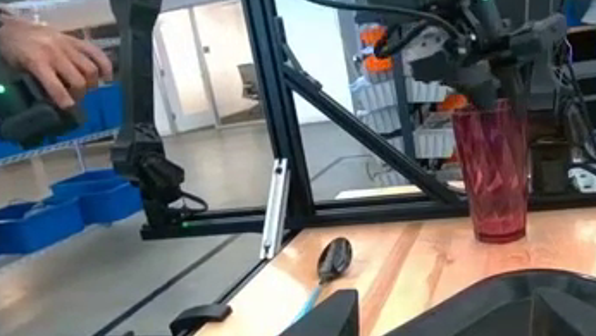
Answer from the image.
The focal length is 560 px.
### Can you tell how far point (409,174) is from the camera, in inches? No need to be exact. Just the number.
30

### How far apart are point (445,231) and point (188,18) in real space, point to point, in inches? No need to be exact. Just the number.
185

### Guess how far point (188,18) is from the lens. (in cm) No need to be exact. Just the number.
505

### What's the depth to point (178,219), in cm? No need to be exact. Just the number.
94

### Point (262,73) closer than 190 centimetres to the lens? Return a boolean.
true

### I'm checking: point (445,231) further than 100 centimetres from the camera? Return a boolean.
false

